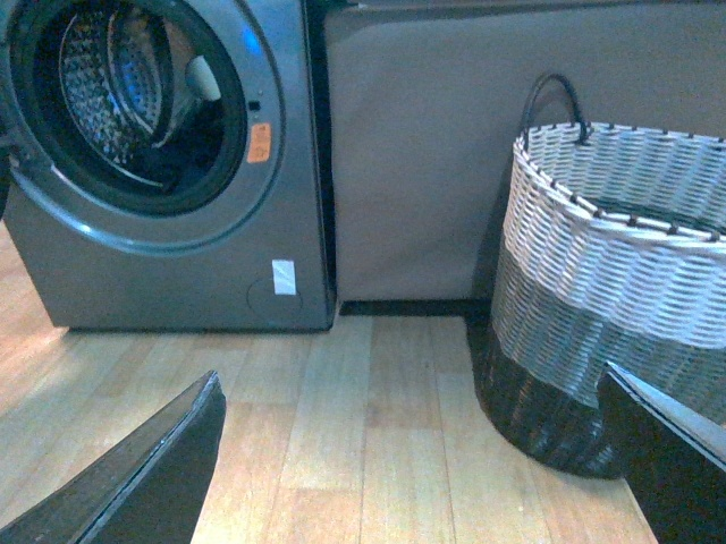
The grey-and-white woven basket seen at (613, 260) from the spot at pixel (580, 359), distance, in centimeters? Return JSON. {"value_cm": 14}
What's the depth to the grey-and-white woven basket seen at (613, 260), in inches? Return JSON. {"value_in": 19}
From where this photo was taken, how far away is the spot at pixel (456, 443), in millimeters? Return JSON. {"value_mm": 733}
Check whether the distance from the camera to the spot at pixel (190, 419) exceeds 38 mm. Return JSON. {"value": true}
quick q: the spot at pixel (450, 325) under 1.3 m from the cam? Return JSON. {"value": true}
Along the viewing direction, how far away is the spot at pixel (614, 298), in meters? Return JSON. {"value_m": 0.51}
